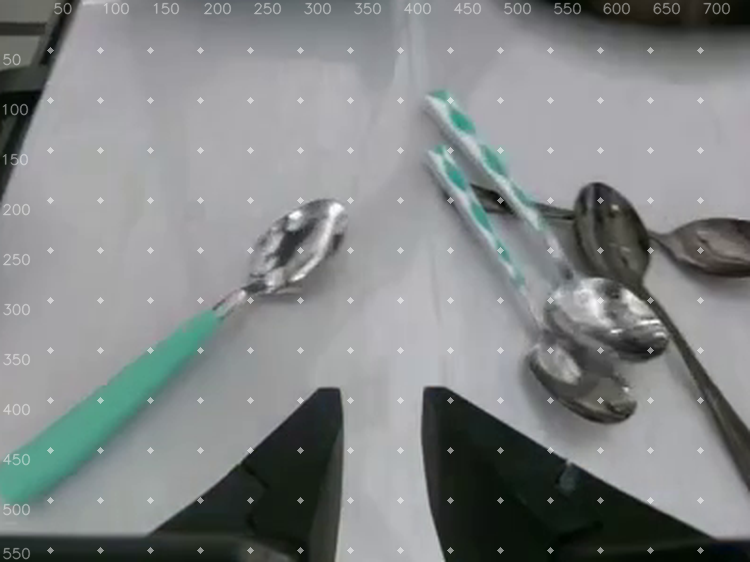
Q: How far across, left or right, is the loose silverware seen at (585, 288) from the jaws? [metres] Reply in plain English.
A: Best guess: 0.111 m right.
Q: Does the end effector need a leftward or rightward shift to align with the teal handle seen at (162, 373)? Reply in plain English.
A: left
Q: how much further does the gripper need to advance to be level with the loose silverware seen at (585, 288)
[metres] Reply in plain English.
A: Roughly 0.169 m.
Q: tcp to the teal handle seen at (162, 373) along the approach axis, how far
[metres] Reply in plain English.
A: 0.133 m or so.
